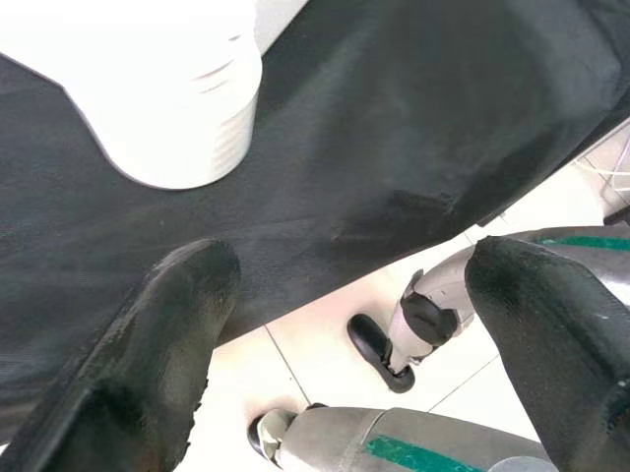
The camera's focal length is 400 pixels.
Prompt: Depth estimate for the surface at (519, 339), please. Roughly is fine. Use a full sentence.
Response: The camera sees the surface at (519, 339) at a depth of 3 inches.

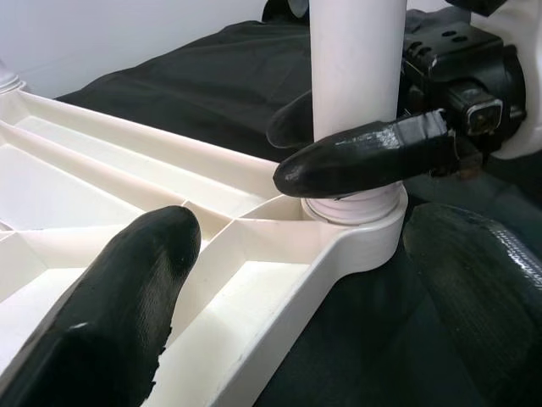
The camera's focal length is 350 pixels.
Prompt: Depth estimate for the surface at (13, 235), please. Roughly is fine. Use a full sentence.
Response: The camera sees the surface at (13, 235) at a depth of 7 inches.

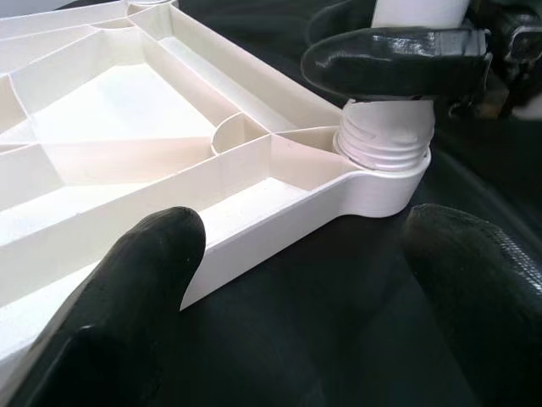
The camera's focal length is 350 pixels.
Prompt: Depth estimate for the surface at (18, 214), please. Roughly is fine. Use a full sentence.
Response: The camera sees the surface at (18, 214) at a depth of 7 inches.

